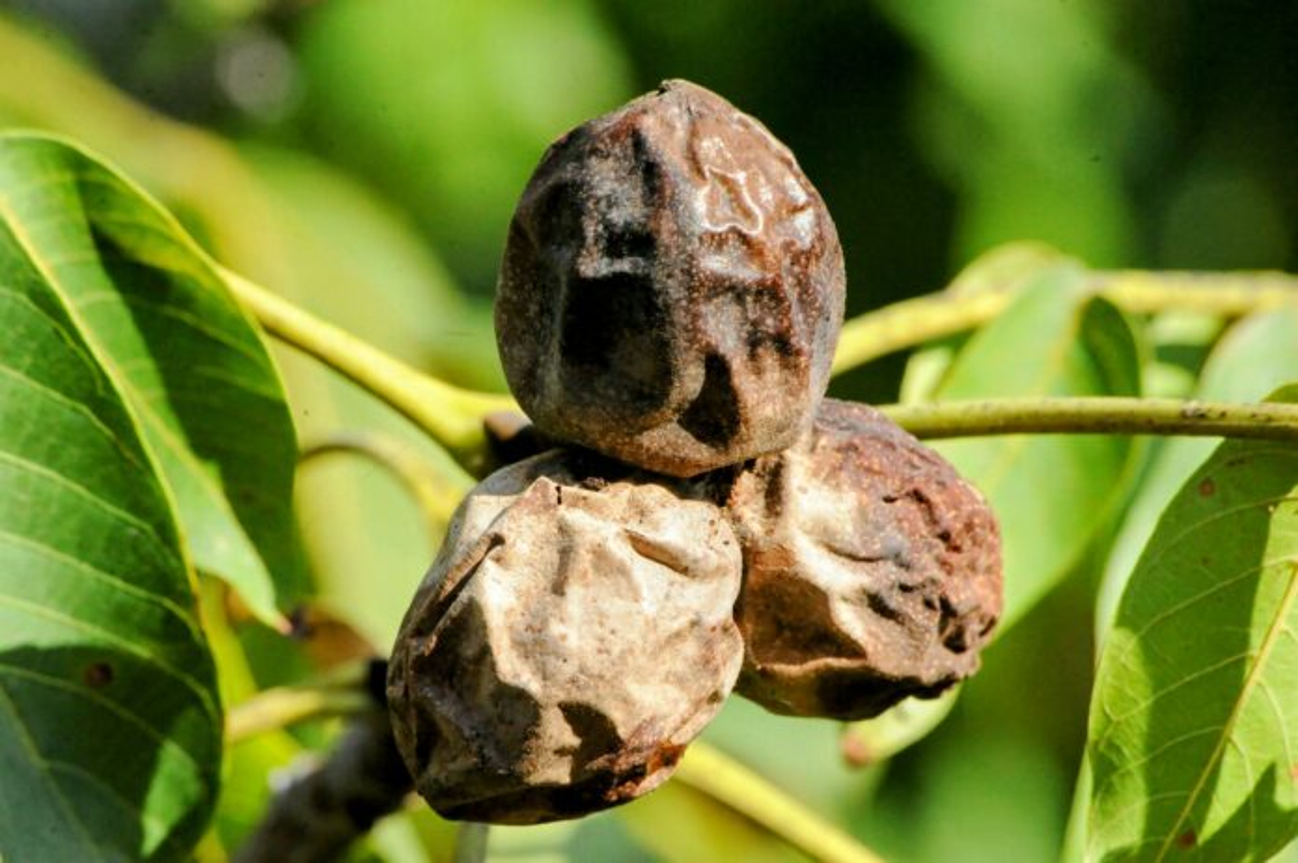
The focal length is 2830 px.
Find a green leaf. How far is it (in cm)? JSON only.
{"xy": [1047, 465], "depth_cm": 40.2}
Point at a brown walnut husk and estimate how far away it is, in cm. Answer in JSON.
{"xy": [672, 286], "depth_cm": 29.2}
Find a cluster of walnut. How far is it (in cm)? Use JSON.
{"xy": [679, 485], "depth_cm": 30.1}
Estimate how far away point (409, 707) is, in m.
0.292
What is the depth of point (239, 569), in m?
0.368
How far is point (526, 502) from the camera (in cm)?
29.1
